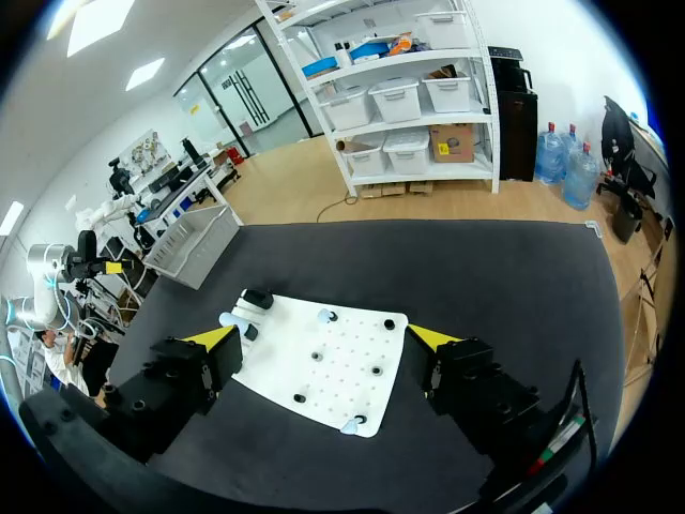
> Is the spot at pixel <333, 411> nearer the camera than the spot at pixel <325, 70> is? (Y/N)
Y
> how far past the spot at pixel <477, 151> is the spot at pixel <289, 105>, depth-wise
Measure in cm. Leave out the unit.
174.8
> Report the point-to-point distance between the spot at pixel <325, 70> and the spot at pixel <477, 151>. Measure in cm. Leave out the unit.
129.4
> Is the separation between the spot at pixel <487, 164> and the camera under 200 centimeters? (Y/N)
Y
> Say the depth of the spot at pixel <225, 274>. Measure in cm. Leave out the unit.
48.3
